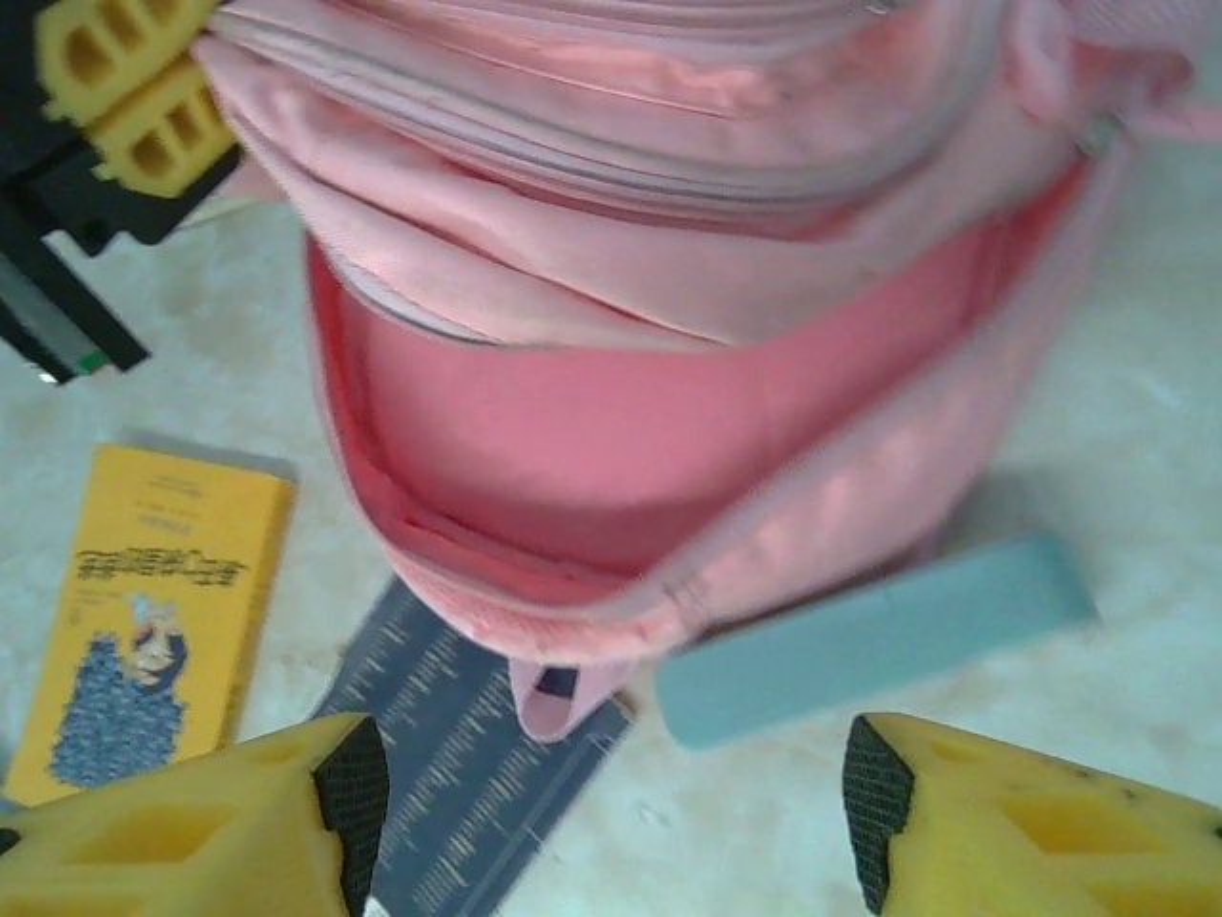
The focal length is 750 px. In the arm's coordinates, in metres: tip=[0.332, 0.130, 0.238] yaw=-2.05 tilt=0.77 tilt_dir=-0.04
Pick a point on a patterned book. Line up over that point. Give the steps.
Patterned book: pixel (459, 772)
Spot straight below the gripper: (826, 676)
Error right in the image ≈ -0.163 m
Error up in the image ≈ -0.043 m
Image right, in the arm's axes = (cos(yaw), sin(yaw)) = (cos(-2.05), sin(-2.05)) = (-0.461, -0.887)
Image up, in the arm's axes = (-sin(yaw), cos(yaw)) = (0.887, -0.461)
Move = error right × image right + error up × image up = -0.163 × (-0.461, -0.887) + (-0.043) × (0.887, -0.461) = (0.037, 0.164) m
Goal = tip + move = (0.332, 0.130) + (0.037, 0.164) = (0.369, 0.294) m
Distance to move = √(0.037² + 0.164²) = 0.168 m
Lined up before the move (within 0.02 m)? 0.168 ≥ 0.02, so no
